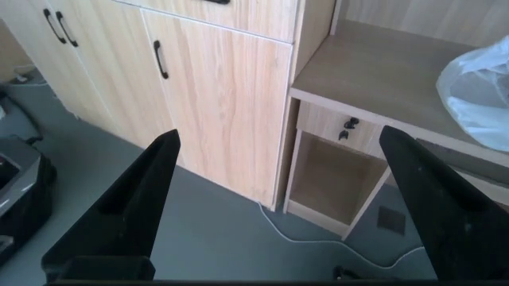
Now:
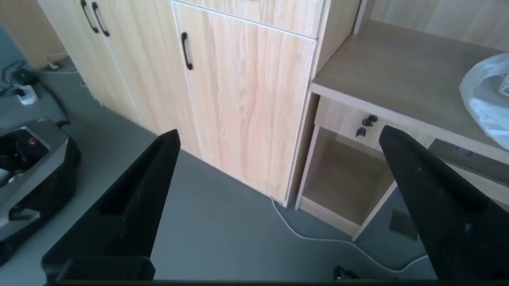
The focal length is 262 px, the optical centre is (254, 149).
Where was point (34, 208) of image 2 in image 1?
[6, 234]
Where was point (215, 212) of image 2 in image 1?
[202, 222]
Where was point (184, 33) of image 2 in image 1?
[157, 42]
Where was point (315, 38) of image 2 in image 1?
[291, 43]
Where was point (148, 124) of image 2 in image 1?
[127, 134]
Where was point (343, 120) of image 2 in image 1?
[325, 123]
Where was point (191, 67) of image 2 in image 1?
[166, 76]
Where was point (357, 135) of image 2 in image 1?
[340, 138]
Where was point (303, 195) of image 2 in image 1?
[290, 198]
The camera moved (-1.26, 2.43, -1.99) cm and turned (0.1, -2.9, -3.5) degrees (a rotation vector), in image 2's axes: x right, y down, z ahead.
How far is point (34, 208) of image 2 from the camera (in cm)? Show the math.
Same point in image 1: (6, 234)
Lens distortion: small
Without the rotation = (6, 234) rotated by (-0.1, 2.9, 3.5) degrees = (25, 216)
Disparity in x = 25 − 34 = -9 px, too small to triangulate
Depth by eye ≈ 107.9 cm
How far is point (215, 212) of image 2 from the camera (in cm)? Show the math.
Same point in image 1: (202, 222)
Lens distortion: small
Without the rotation = (202, 222) rotated by (-0.1, 2.9, 3.5) degrees = (211, 219)
Disparity in y = 219 − 212 = 7 px, too small to triangulate
Depth by eye ≈ 114.8 cm
